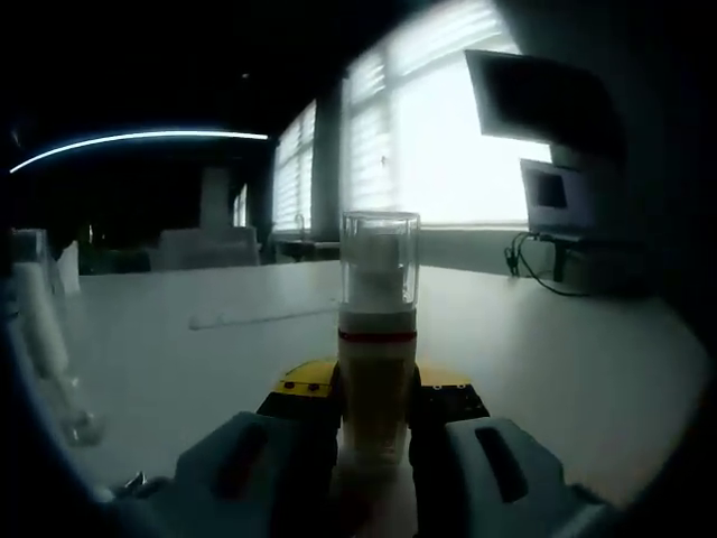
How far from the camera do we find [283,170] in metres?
3.49

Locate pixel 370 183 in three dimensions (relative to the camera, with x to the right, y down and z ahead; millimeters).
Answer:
(37, -608, 1863)

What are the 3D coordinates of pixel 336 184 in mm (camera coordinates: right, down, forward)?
(-285, -728, 2254)

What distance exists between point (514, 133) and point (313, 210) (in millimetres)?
2380

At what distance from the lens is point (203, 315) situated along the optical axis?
11.64 inches

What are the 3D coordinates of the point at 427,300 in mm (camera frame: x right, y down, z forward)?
(108, 74, 404)

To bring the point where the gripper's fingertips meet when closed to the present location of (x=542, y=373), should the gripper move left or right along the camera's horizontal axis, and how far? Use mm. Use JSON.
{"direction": "right", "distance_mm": 155}

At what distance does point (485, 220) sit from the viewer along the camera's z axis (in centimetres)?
112.1

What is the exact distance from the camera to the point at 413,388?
85 mm

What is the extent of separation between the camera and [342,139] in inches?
84.75

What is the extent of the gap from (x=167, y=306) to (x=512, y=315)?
573mm

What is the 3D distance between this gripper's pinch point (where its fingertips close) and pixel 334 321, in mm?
197

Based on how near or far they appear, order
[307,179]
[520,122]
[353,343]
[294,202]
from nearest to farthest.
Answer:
1. [353,343]
2. [520,122]
3. [307,179]
4. [294,202]

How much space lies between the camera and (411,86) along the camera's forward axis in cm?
142.1

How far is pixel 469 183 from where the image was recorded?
3.852ft

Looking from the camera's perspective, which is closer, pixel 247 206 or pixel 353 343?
pixel 353 343

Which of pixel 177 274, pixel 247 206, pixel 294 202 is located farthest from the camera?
pixel 247 206

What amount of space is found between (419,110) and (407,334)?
5.666ft

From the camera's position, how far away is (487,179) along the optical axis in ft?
3.56

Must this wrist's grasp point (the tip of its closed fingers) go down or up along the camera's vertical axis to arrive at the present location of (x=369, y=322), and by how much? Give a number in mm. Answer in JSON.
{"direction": "up", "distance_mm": 29}

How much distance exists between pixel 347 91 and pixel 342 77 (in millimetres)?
277

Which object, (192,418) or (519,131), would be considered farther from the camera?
(519,131)

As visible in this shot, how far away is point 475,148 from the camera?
3.653 feet

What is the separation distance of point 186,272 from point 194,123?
3.23 m

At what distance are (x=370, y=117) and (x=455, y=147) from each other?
961 mm

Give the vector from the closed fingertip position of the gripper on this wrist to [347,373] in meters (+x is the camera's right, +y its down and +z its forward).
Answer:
(-0.004, -0.009, -0.045)

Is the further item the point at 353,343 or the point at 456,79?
the point at 456,79
